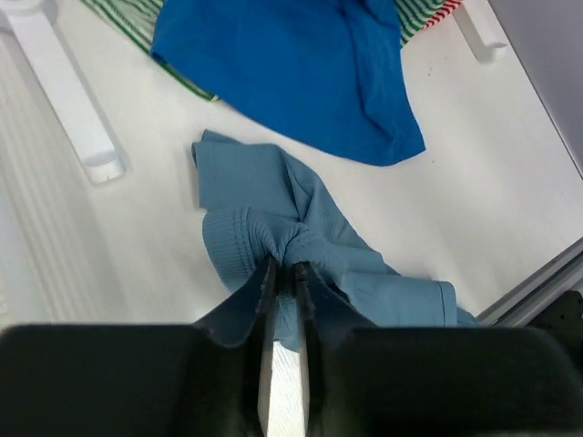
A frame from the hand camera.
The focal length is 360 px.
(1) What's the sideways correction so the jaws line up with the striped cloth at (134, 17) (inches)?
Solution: left 6.2
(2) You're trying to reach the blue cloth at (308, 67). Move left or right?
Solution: right
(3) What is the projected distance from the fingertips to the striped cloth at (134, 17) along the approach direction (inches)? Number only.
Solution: 11.8
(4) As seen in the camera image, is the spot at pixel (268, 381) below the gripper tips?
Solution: yes
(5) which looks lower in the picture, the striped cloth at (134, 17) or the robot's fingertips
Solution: the robot's fingertips
